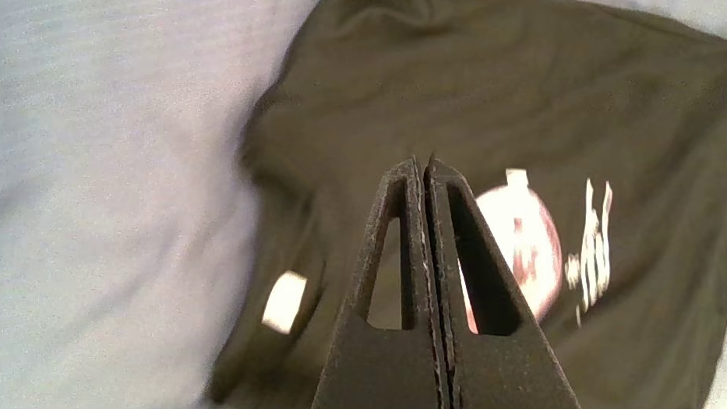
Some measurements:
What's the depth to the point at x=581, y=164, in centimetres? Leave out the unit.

46.3

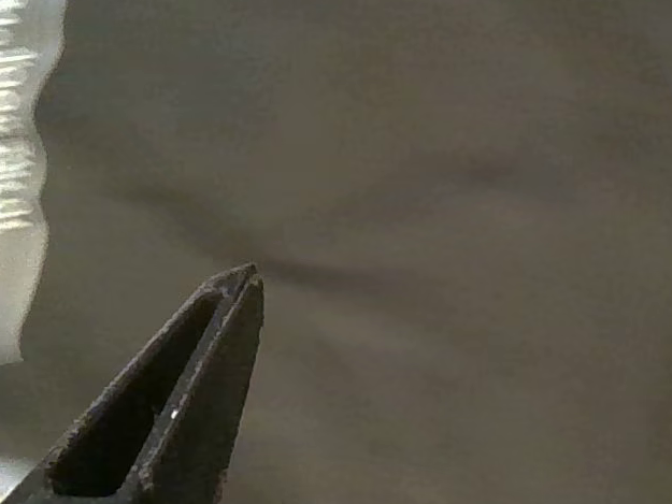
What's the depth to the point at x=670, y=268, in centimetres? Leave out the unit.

17.7

